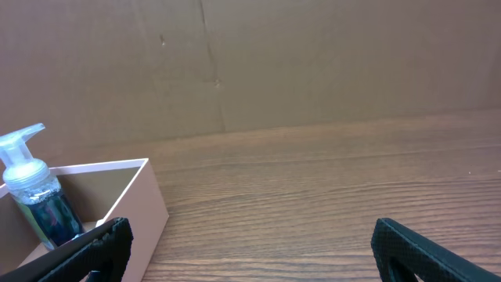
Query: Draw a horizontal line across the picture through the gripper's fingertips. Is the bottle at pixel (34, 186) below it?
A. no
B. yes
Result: A
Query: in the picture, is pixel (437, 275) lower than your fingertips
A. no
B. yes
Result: B
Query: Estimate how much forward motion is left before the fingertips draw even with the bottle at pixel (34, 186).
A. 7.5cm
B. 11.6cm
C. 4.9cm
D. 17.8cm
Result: D
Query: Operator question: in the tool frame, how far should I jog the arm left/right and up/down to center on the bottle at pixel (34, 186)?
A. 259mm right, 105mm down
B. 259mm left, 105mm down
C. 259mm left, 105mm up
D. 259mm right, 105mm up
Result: B
